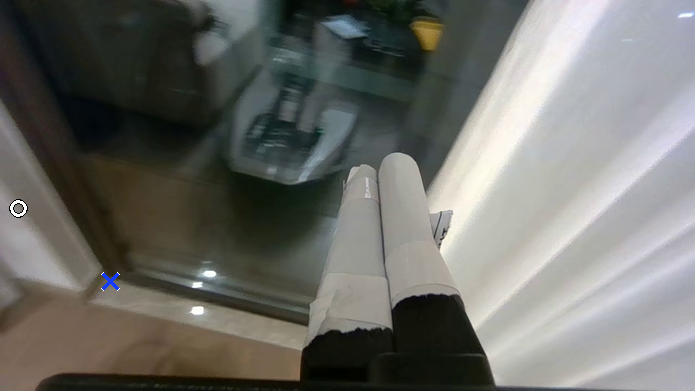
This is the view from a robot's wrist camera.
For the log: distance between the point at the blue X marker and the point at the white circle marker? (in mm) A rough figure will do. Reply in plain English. The segment joining the point at the blue X marker and the point at the white circle marker has a length of 416mm.
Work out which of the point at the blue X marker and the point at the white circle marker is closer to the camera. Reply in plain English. Measured from the camera, the closer of the point at the blue X marker and the point at the white circle marker is the point at the white circle marker.
